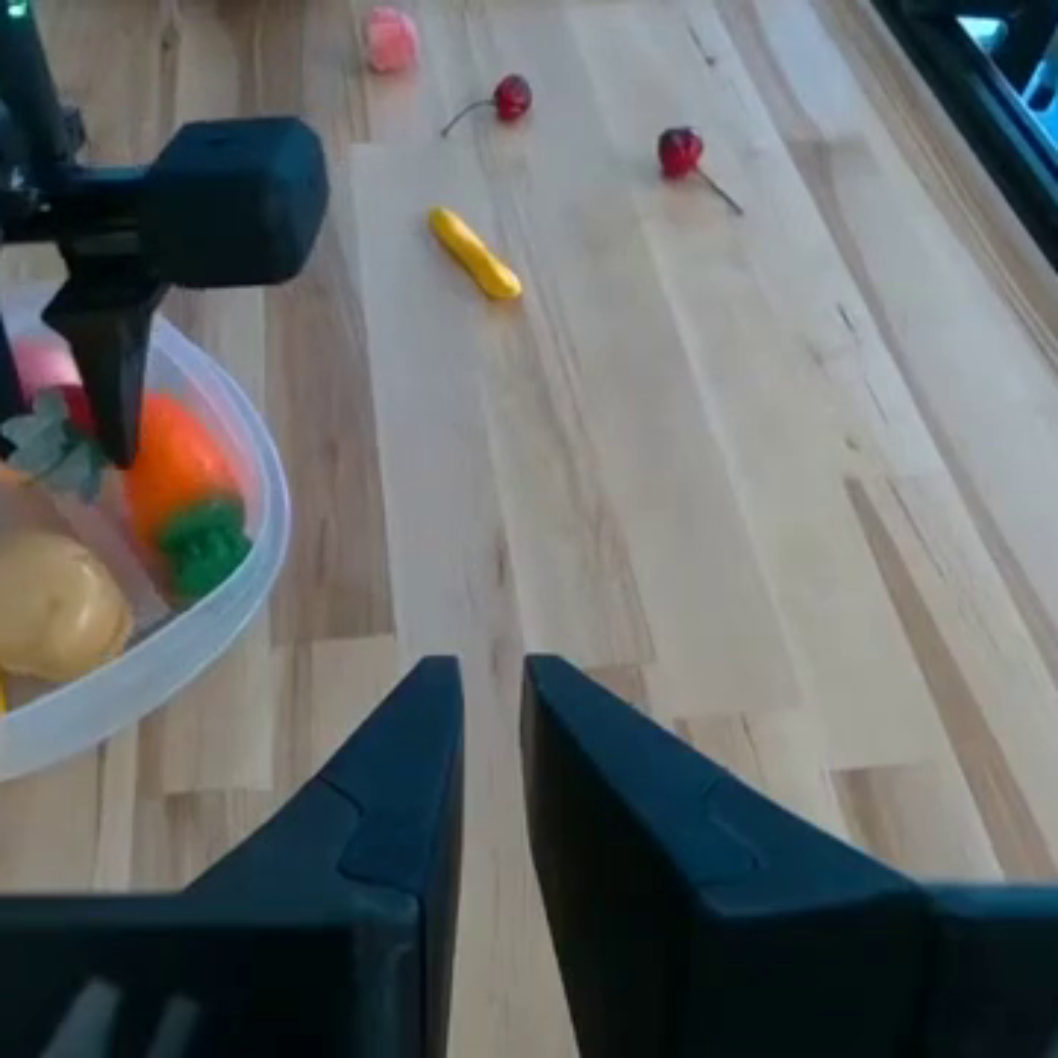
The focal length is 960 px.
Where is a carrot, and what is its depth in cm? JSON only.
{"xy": [180, 483], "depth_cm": 32.3}
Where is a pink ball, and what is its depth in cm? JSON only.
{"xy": [383, 45], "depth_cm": 50.7}
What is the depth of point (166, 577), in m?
0.327
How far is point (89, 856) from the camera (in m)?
0.291
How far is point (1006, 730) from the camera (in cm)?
31.7
